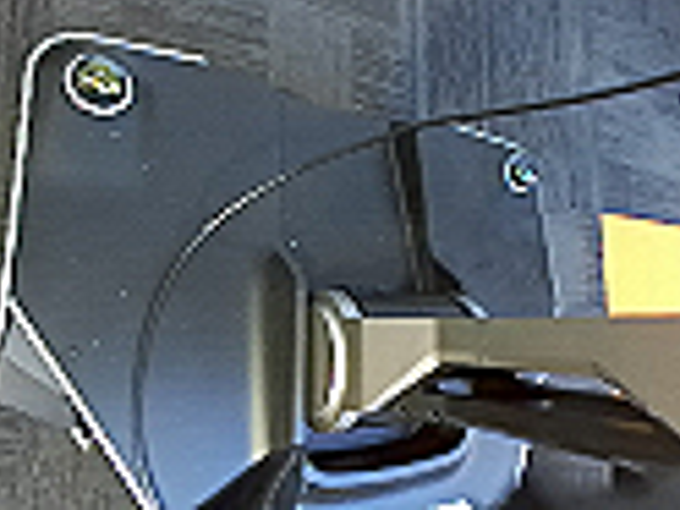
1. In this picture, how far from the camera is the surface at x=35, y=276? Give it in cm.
roughly 40.7 cm
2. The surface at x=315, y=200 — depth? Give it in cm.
roughly 59.8 cm
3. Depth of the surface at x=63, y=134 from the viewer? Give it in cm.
roughly 43.5 cm
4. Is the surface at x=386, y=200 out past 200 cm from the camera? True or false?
false
